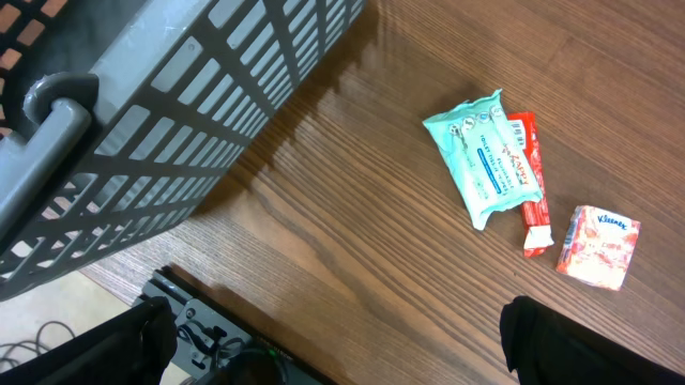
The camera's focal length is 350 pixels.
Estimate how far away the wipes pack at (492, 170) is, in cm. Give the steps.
Actual size ≈ 11.5 cm
Edges: (461, 105), (511, 208)
Size in the image = sqrt((511 - 461)^2 + (208 - 105)^2) = 114 px
Distance = focal length * actual size / size in the image = 350 * 11.5 / 114 = 35.3 cm
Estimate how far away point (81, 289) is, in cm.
38.4
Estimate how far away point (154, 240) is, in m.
0.380
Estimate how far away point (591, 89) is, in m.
0.373
